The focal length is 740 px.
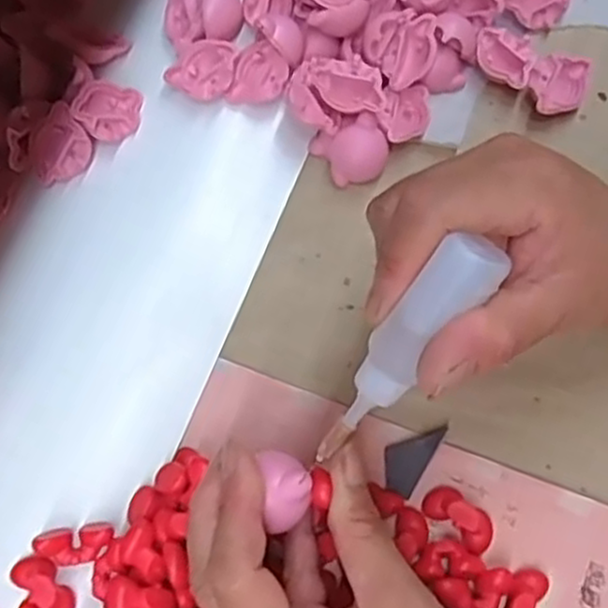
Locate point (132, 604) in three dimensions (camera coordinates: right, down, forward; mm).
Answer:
(-67, 118, 301)

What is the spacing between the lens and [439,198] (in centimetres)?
21.9

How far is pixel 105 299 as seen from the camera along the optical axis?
0.354m

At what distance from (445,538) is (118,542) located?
0.451 ft

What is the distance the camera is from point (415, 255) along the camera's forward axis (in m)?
0.226

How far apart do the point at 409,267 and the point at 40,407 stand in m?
0.197

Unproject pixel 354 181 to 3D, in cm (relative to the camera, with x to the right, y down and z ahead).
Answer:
(2.5, -6.1, 36.4)

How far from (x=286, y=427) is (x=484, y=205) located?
6.33 inches

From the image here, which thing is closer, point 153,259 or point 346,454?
point 346,454

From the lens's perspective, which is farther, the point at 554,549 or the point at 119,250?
the point at 119,250

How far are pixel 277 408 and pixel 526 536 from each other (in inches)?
4.74

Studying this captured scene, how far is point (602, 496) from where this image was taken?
321 millimetres

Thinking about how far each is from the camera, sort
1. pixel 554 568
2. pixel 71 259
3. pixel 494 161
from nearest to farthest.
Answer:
1. pixel 494 161
2. pixel 554 568
3. pixel 71 259

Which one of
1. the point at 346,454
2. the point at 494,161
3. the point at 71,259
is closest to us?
the point at 494,161

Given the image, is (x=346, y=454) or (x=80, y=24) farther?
(x=80, y=24)

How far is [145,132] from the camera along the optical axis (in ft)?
1.209

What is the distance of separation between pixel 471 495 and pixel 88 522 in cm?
16.6

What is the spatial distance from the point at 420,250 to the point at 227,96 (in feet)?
0.615

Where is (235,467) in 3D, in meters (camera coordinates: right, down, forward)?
(-0.024, 0.057, 0.265)

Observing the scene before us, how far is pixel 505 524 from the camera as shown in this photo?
1.051 feet

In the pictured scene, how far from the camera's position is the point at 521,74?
1.185 feet

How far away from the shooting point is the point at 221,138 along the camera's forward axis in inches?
14.59

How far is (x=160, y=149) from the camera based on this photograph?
1.207 ft
